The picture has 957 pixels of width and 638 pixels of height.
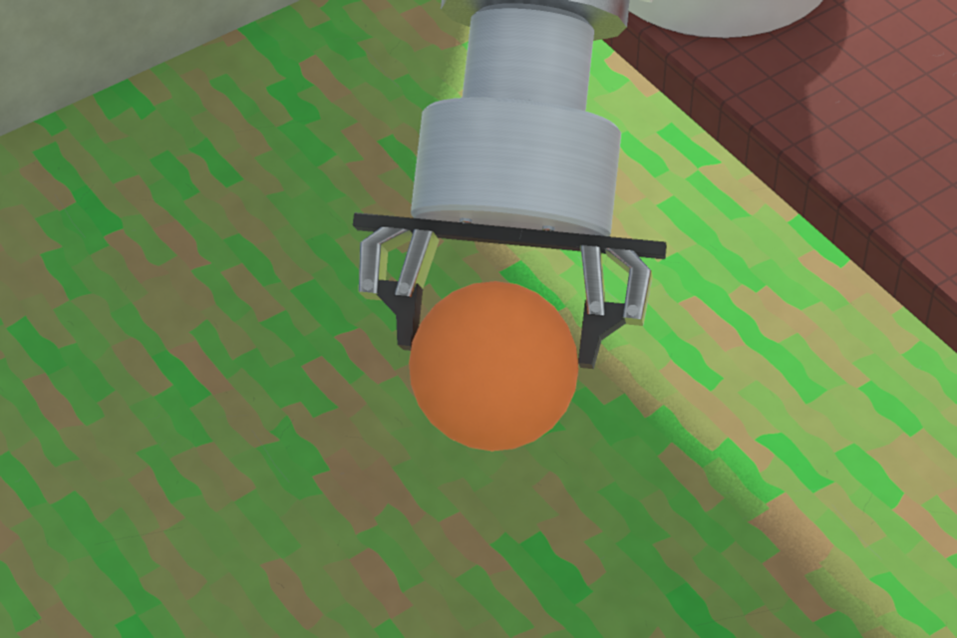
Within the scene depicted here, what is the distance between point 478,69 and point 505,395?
137mm

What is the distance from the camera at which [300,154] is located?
247.6 centimetres

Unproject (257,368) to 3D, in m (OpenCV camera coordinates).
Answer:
(-0.218, 0.049, 2.275)

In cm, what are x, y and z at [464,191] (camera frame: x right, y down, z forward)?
(-0.6, -5.1, 91.6)

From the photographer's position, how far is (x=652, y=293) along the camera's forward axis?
234.0 cm

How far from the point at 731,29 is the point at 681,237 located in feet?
3.916

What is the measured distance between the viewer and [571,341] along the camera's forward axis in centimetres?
93.0

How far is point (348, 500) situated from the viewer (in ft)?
7.104

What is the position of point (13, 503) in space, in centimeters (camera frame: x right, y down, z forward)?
(-43.7, 17.4, 216.4)

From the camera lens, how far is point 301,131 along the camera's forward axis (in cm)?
250.0

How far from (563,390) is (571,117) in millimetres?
109

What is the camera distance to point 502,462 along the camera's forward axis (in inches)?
86.45

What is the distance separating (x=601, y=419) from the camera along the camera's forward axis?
2231 mm

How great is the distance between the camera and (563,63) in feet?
3.074

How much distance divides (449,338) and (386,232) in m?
0.059

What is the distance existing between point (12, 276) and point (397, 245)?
57.65 inches

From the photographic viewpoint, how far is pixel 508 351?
0.908 metres

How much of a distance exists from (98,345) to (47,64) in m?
0.357
